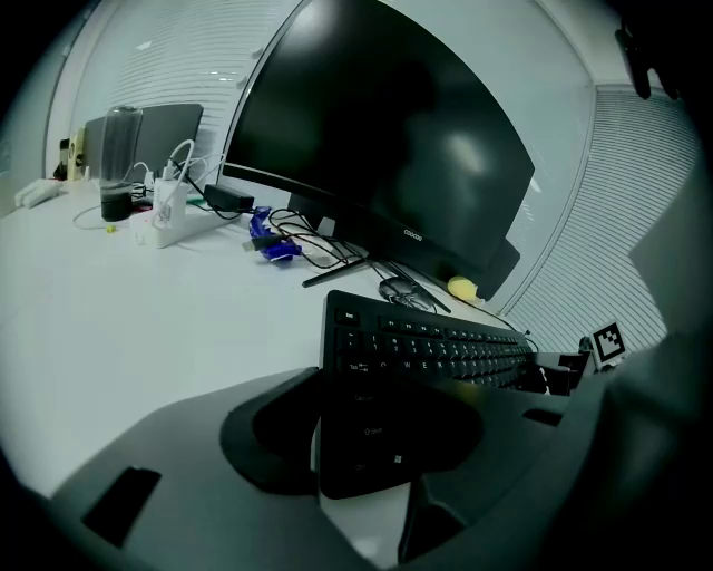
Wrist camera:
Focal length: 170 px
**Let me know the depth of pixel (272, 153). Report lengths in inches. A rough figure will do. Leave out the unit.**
7

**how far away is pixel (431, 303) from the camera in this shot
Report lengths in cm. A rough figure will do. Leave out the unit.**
31

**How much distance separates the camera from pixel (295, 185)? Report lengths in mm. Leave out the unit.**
195

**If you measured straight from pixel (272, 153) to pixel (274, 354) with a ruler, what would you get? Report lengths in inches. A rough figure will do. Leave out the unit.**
9

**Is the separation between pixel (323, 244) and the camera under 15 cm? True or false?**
false

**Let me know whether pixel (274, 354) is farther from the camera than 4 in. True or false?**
true

